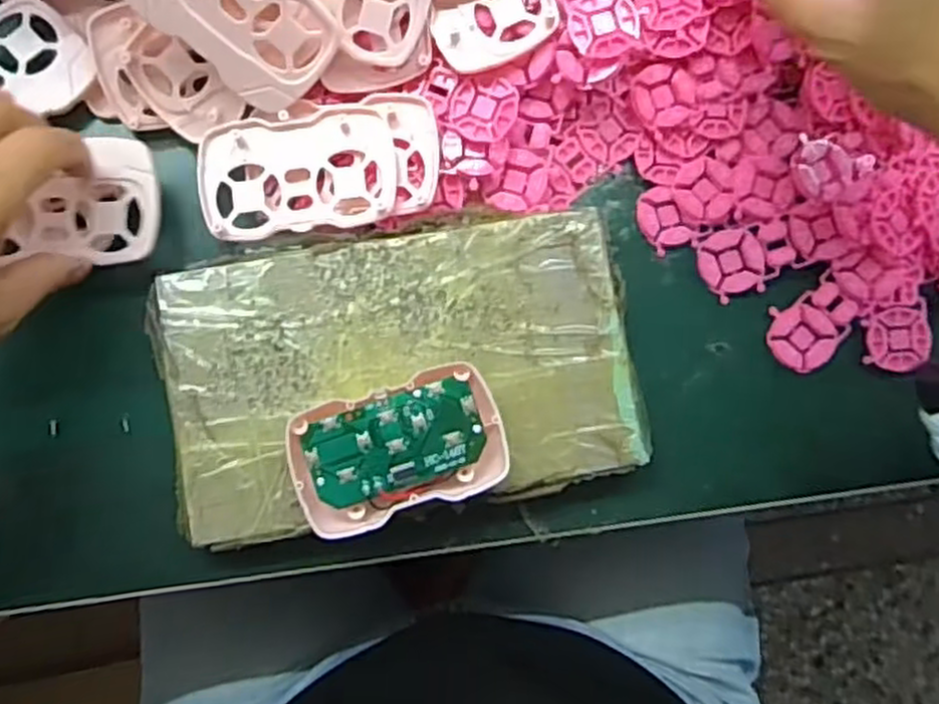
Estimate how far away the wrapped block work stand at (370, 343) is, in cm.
34.4
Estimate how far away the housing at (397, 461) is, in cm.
32.5
